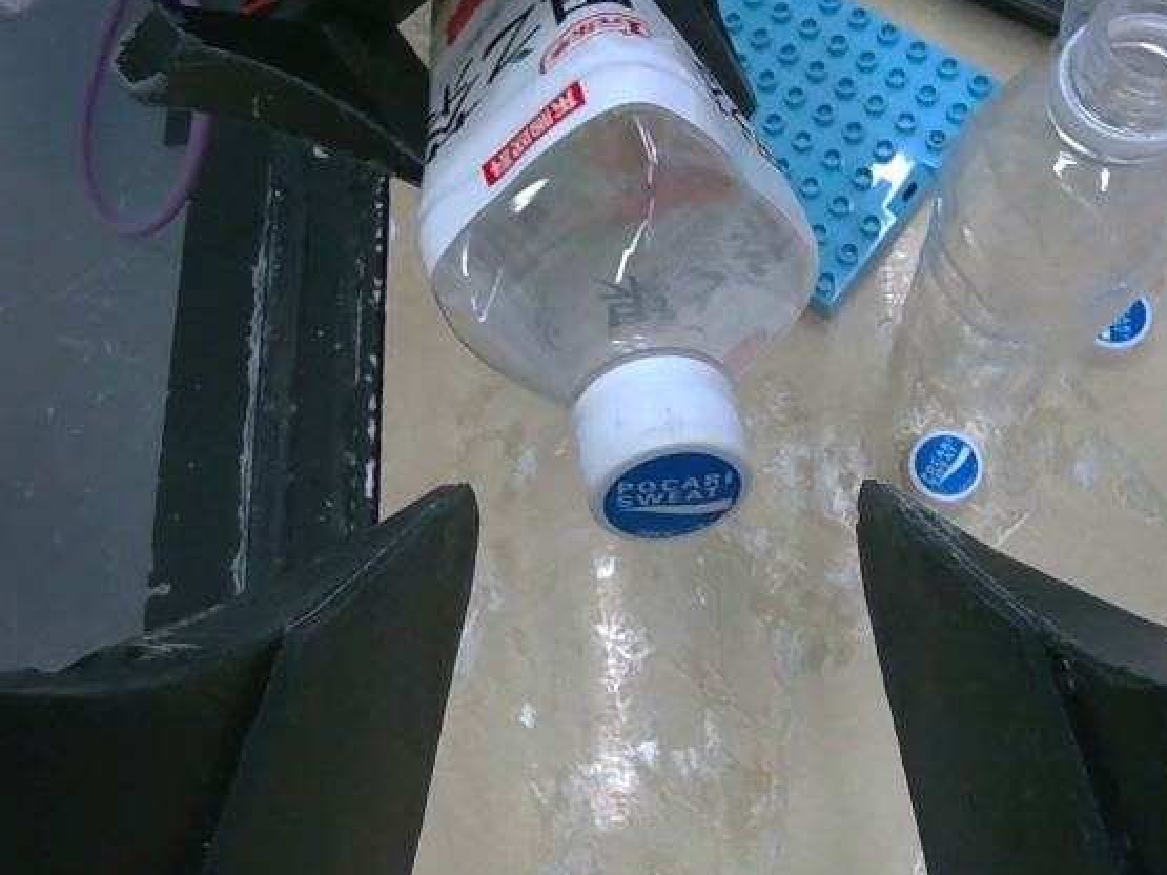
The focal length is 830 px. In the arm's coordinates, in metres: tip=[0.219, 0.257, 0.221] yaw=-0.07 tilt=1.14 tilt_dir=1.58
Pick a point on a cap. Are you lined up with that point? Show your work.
Cap: pixel (659, 428)
Where the gripper would land, going straight down: (664, 503)
Offset right in the image ≈ 0.002 m
Offset up in the image ≈ 0.010 m
Image right, in the arm's axes = (cos(yaw), sin(yaw)) = (cos(-0.07), sin(-0.07)) = (0.998, -0.070)
Image up, in the arm's axes = (-sin(yaw), cos(yaw)) = (0.070, 0.998)
Move = offset right × image right + offset up × image up = 0.002 × (0.998, -0.070) + 0.010 × (0.070, 0.998) = (0.003, 0.010) m
Goal = tip + move = (0.219, 0.257) + (0.003, 0.010) = (0.222, 0.267) m
Distance to move = √(0.003² + 0.010²) = 0.010 m
Lined up (within 0.02 m)? 0.010 < 0.02, so yes
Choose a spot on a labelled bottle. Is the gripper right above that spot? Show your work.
Labelled bottle: pixel (621, 245)
Where the gripper would land, going straight down: (664, 503)
Offset right in the image ≈ -0.006 m
Offset up in the image ≈ 0.048 m
Image right, in the arm's axes = (cos(yaw), sin(yaw)) = (cos(-0.07), sin(-0.07)) = (0.998, -0.070)
Image up, in the arm's axes = (-sin(yaw), cos(yaw)) = (0.070, 0.998)
Move = offset right × image right + offset up × image up = -0.006 × (0.998, -0.070) + 0.048 × (0.070, 0.998) = (-0.003, 0.048) m
Goal = tip + move = (0.219, 0.257) + (-0.003, 0.048) = (0.216, 0.305) m
Distance to move = √((-0.003)² + 0.048²) = 0.048 m
Lined up (within 0.02 m)? 0.048 ≥ 0.02, so no
